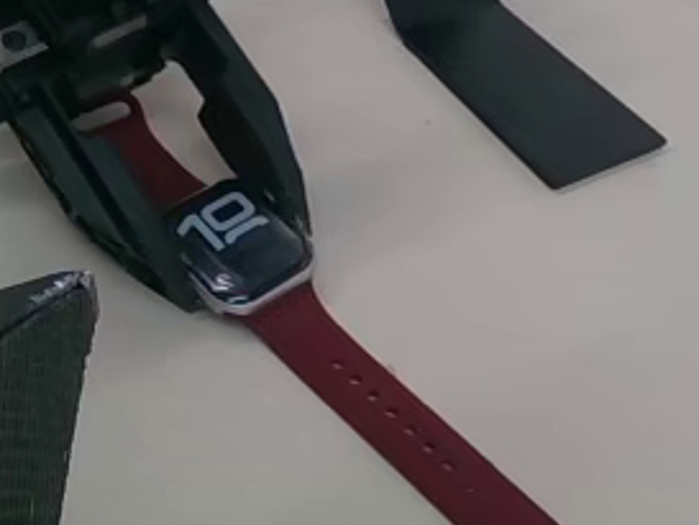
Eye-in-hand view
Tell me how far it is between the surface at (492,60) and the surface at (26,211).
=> Approximately 18.5 cm.
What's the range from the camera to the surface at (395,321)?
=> Approximately 28.6 cm.
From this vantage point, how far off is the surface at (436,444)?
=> Approximately 26.0 cm.
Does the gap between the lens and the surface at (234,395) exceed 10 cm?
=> Yes.
